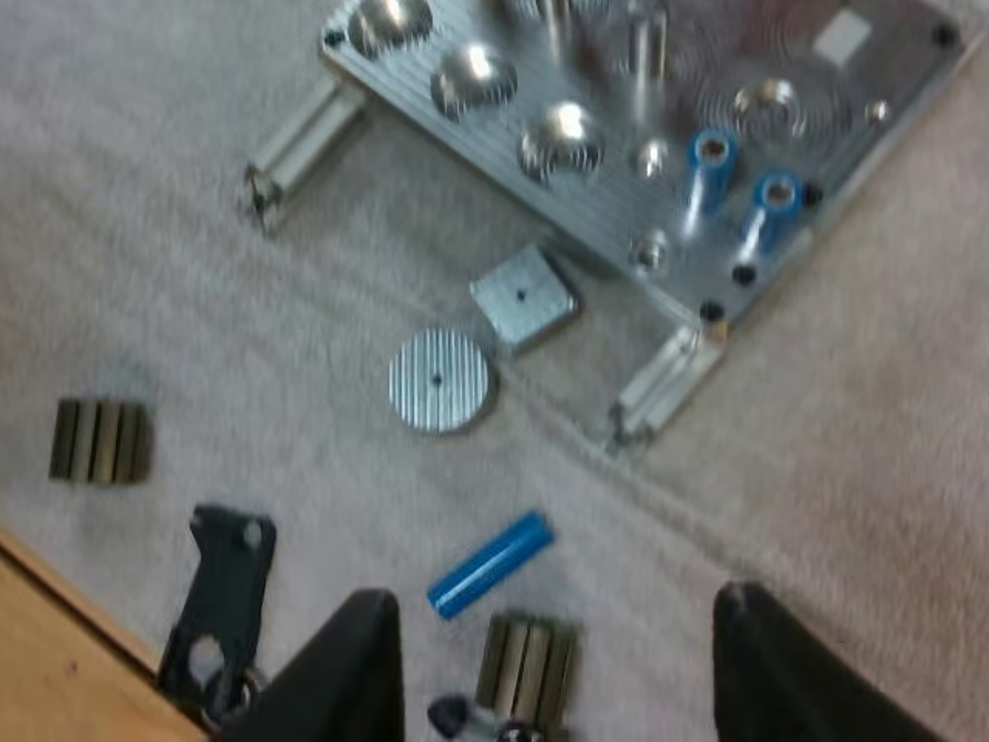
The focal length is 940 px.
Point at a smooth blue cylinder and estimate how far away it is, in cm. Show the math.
Location: (510, 549)
Edges: (435, 607), (545, 522)
Apparent size = √((545 - 435)² + (607 - 522)²) = 139 px
Real size ≈ 6.4 cm
Depth = focal length · real size / apparent size = 940 · 6.4 / 139 = 43.3 cm
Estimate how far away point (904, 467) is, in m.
0.438
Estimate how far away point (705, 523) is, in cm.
44.4
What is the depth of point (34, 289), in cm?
50.6
